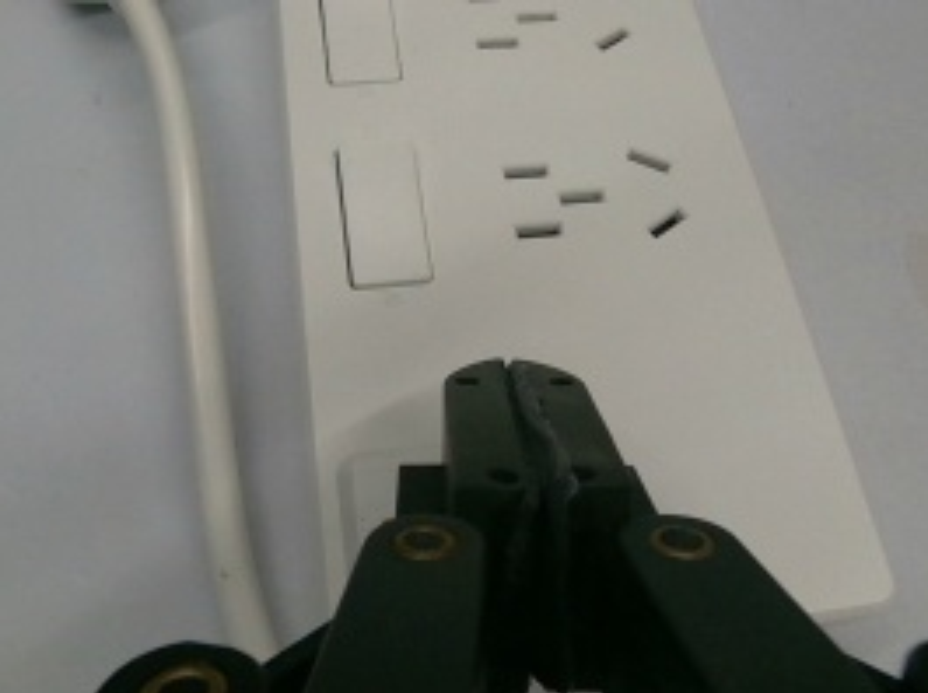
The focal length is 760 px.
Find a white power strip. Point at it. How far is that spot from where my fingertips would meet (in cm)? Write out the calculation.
Where the fingertips would meet: at (520, 471), depth ~ 11.4 cm
White power strip: at (590, 295), depth ~ 12.9 cm
Forward = object depth - fingertip depth = 12.9 - 11.4 = 1.5 cm
Right of the fingertips ~ 1.3 cm
Down from the fingertips ~ -2.9 cm
Distance = sqrt(forward**2 + right**2 + down**2) = sqrt(1.5**2 + 1.3**2 + (-2.9)**2) = 3.5 cm
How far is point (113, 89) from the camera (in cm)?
16.9
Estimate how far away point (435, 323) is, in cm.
12.5
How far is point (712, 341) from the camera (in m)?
0.127
